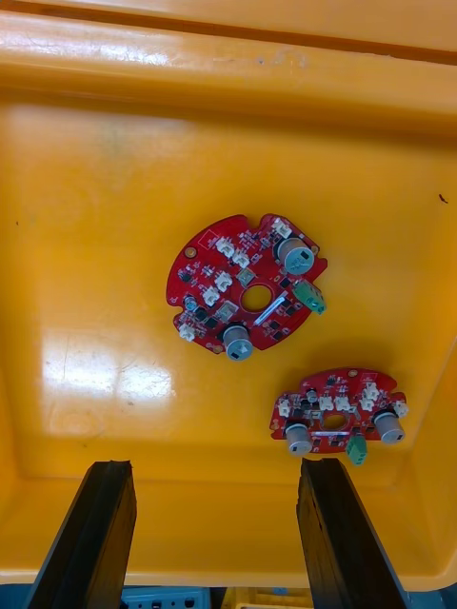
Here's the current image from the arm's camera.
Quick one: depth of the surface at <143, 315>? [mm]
233
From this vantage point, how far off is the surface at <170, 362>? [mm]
248
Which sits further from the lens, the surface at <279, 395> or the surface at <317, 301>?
surface at <279, 395>
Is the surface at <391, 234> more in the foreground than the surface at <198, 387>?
yes
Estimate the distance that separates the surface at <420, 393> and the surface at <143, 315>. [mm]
203
